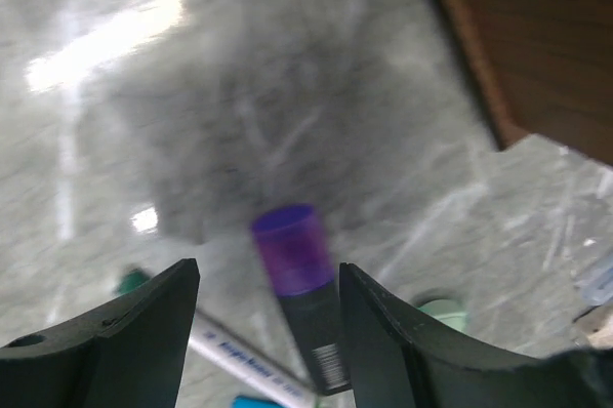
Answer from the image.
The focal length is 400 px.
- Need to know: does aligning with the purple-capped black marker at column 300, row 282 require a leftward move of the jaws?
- no
